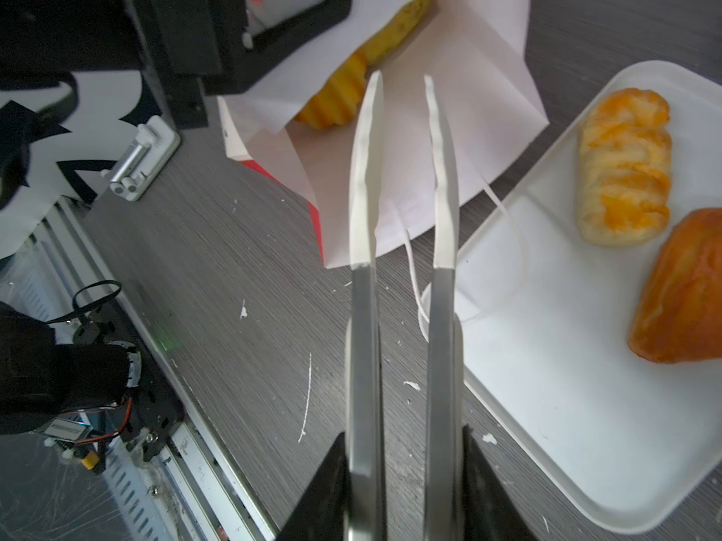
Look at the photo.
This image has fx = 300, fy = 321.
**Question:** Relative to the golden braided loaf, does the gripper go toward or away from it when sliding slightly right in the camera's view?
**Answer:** Toward

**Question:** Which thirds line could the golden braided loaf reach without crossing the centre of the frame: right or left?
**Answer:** Right

